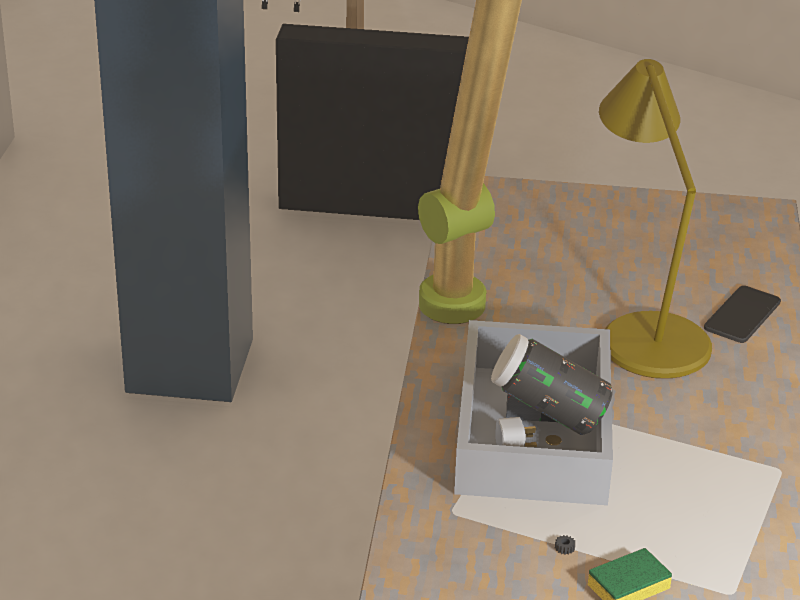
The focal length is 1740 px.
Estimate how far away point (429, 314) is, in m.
2.62
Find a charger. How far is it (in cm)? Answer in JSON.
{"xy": [513, 432], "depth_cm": 232.1}
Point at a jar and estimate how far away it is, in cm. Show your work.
Pixel: (552, 384)
Endpoints: (500, 355), (603, 413)
Size in pixels = sqrt((603 - 500)^2 + (413 - 355)^2) = 118 px
Actual size: about 15.4 cm
Distance = focal length * actual size / size in pixels = 1740 * 15.4 / 118 = 227.1 cm
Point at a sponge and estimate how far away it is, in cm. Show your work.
Pixel: (630, 577)
Endpoints: (595, 592), (663, 565)
Size in pixels = sqrt((663 - 595)^2 + (592 - 565)^2) = 73 px
Actual size: about 9.2 cm
Distance = focal length * actual size / size in pixels = 1740 * 9.2 / 73 = 219.3 cm
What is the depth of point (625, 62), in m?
5.48
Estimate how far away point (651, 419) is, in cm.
242.3
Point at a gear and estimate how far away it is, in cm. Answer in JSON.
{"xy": [565, 544], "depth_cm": 219.6}
